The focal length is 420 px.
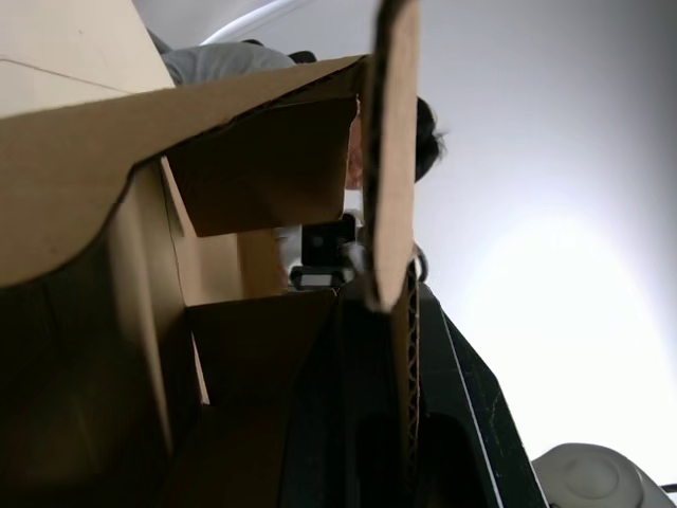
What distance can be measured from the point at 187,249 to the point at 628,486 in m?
0.301

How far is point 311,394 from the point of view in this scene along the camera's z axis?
0.064 metres

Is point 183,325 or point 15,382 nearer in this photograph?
point 15,382

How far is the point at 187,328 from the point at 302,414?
8.3 centimetres

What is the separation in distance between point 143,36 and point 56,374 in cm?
52.1

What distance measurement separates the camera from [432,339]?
71mm

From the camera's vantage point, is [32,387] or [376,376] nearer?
[376,376]

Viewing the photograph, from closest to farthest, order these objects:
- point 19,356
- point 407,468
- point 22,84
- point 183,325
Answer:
point 407,468
point 19,356
point 183,325
point 22,84

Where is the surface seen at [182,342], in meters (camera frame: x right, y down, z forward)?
(-0.048, 0.027, 0.127)

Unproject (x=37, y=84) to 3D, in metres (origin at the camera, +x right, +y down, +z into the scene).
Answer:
(-0.188, -0.106, 0.258)

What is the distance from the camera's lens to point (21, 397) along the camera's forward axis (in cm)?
9.2

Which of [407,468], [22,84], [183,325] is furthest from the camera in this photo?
[22,84]

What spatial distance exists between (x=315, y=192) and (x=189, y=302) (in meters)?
0.055

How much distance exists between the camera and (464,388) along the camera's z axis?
64 mm

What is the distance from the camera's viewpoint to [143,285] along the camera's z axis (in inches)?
4.28

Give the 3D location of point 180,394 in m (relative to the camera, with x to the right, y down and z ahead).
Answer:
(-0.045, 0.040, 0.119)

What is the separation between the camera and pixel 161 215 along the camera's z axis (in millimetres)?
125

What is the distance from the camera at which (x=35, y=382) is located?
0.301 feet

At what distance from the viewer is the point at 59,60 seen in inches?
11.40

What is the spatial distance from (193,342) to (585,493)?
274 mm

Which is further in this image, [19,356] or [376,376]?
[19,356]

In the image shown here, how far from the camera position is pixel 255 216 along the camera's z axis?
0.143 metres
